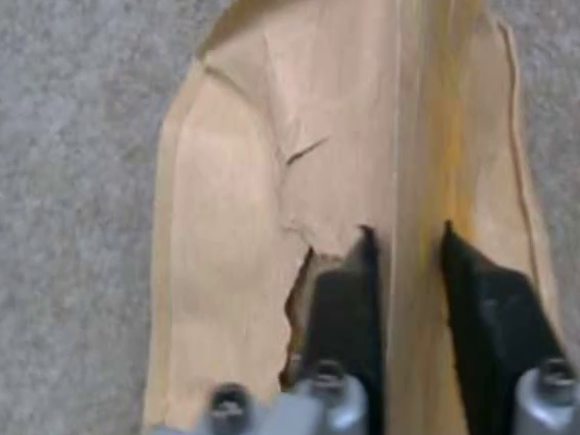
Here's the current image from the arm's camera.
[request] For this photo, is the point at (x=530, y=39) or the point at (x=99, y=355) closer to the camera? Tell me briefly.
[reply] The point at (x=99, y=355) is in front.
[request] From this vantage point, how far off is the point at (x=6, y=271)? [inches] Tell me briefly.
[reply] Close to 7.9 in.
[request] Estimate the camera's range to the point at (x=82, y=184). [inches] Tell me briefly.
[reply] That's 8.3 in.
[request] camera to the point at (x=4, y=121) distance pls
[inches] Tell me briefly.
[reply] Roughly 8.8 in.
